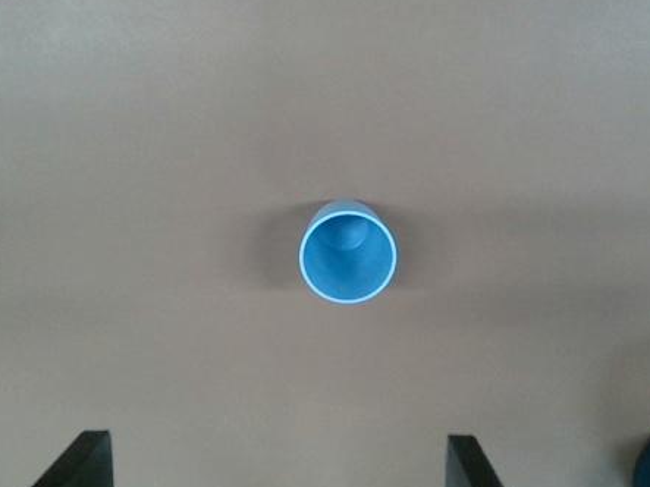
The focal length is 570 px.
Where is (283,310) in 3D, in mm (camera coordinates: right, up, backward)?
(-42, -69, -586)

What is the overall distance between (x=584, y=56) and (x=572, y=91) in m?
0.032

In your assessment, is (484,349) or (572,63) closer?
(572,63)

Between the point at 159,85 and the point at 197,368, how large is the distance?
0.292 metres

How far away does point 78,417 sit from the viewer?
622 mm

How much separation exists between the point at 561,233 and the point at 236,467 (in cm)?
43.2

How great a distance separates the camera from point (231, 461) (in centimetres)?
63.8

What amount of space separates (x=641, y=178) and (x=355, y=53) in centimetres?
30.1

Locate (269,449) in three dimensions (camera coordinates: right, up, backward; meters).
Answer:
(-0.062, -0.230, -0.634)

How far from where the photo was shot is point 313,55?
515mm

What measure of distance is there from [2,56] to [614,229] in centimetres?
60.6

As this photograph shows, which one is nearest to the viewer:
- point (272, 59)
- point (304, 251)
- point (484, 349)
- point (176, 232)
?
point (304, 251)

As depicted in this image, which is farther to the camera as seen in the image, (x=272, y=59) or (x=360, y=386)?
(x=360, y=386)

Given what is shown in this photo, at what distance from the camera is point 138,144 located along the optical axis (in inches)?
21.16

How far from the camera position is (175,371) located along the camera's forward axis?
1.988ft

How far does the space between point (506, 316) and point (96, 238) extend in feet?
1.393

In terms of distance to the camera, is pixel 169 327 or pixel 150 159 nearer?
pixel 150 159

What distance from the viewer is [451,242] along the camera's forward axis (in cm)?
56.5

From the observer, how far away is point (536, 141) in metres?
0.537

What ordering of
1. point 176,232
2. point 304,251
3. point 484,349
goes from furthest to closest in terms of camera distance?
point 484,349 > point 176,232 > point 304,251

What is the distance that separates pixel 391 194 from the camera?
55.2 centimetres

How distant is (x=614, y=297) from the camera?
581 mm

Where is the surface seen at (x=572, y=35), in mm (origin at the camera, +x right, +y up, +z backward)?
(224, 188, -510)
